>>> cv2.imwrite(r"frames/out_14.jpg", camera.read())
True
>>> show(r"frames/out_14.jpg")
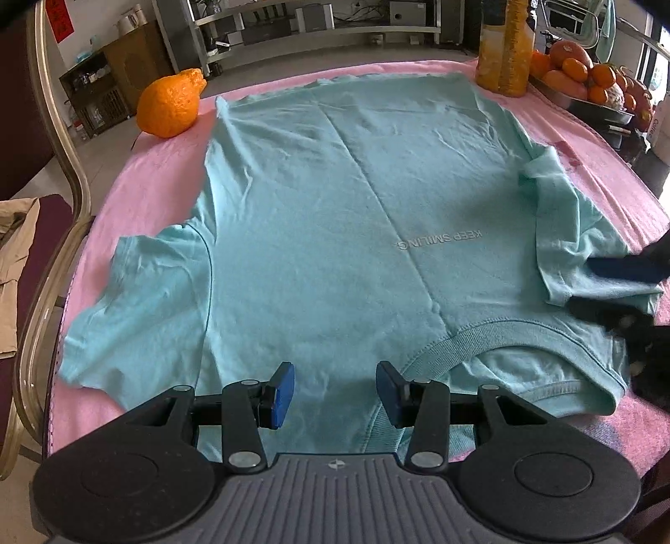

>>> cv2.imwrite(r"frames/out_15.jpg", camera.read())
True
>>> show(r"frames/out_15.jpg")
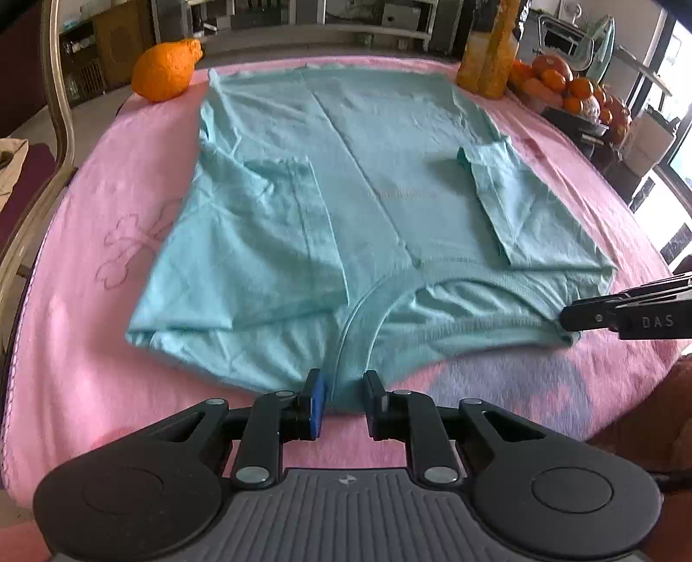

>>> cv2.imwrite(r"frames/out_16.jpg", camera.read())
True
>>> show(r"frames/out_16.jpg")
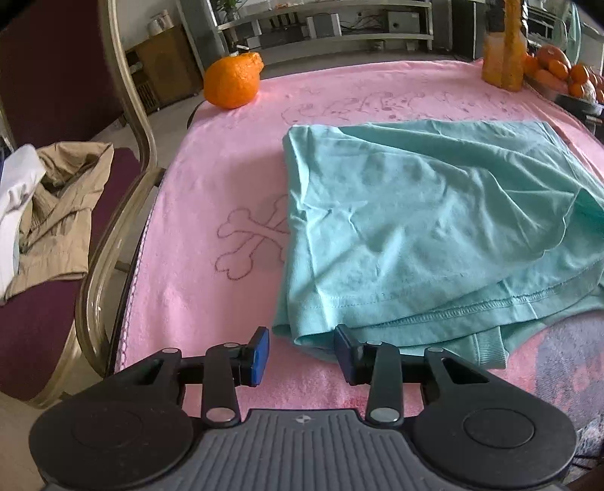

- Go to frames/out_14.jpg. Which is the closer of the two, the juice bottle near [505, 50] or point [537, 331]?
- Point [537, 331]
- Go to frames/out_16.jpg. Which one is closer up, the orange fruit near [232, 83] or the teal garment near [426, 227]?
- The teal garment
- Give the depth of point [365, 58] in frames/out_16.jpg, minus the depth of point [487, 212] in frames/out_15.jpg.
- 1383 millimetres
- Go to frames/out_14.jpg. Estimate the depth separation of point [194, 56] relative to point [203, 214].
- About 1218 millimetres
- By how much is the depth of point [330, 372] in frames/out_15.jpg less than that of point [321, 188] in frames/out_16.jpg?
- 63 millimetres
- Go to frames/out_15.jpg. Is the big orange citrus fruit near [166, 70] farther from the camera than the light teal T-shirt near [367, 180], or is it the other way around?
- The big orange citrus fruit
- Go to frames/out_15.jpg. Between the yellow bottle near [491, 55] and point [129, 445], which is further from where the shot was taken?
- The yellow bottle near [491, 55]
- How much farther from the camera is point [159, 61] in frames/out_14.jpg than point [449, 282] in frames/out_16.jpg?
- 1186 millimetres
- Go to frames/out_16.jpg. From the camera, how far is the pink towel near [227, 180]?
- About 279 millimetres
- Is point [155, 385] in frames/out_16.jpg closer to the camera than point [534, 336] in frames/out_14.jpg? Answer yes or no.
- Yes
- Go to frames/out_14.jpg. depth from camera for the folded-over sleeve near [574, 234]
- About 195 millimetres
